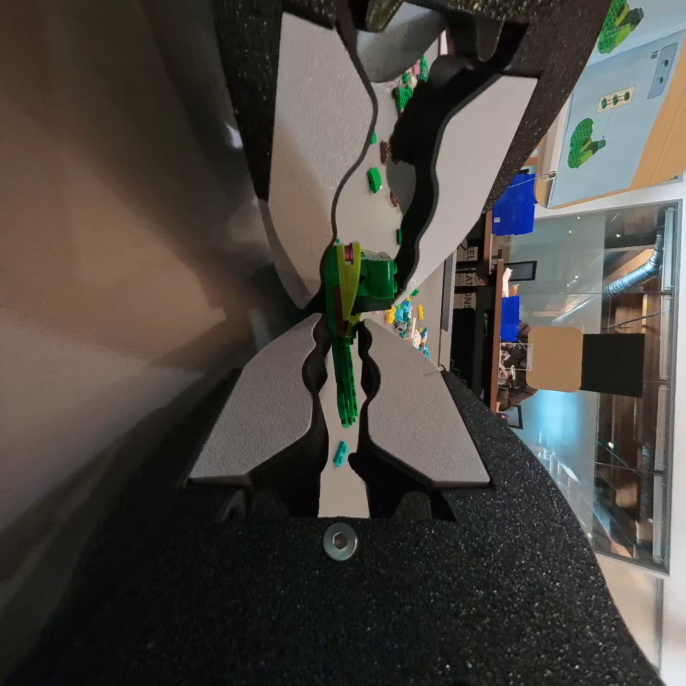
How far away does pixel [177, 435] sit from the point where this was shot?

~7.2cm

Now determine: pixel [169, 388] or pixel [268, 122], which is farther from the camera?

pixel [169, 388]

Say which is more distant from the camera: pixel [310, 56] or pixel [621, 573].

pixel [621, 573]

How far does pixel [122, 336] lie from the point of view of this shot?

~8.3cm

Between pixel [621, 573] and pixel [122, 336], what's the distance?

~479.1cm

What is the direct line distance between pixel [268, 122] and pixel [177, 435]?

~8.3cm

